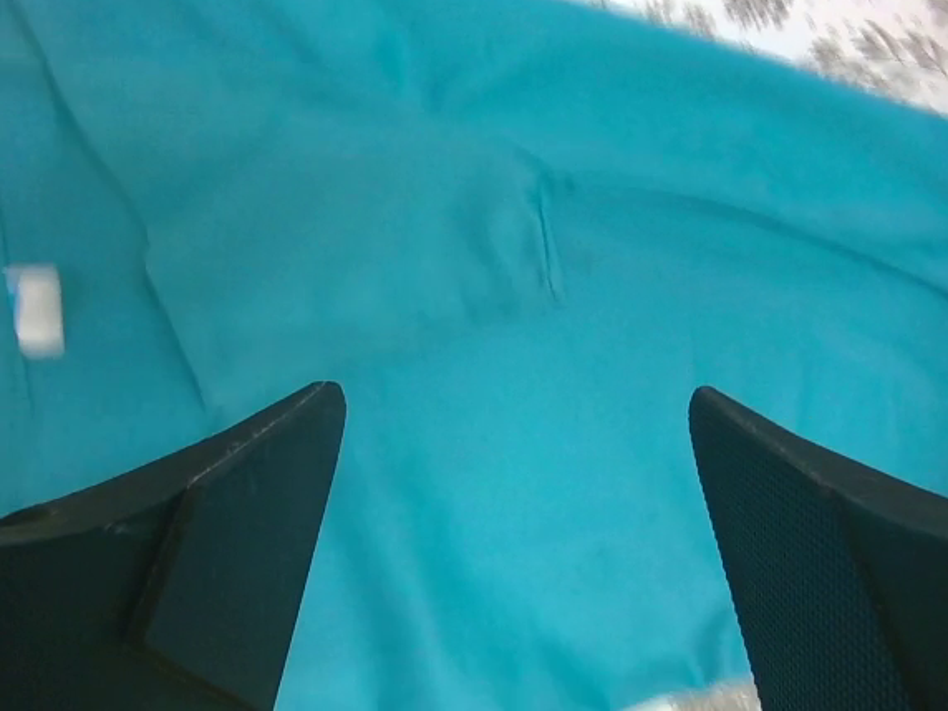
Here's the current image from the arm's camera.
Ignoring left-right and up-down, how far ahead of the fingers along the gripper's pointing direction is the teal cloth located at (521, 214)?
About 11.9 centimeters along the axis.
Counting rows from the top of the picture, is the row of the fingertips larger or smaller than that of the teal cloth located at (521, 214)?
The row number is larger for the fingertips.
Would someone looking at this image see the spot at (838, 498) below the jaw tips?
Yes.
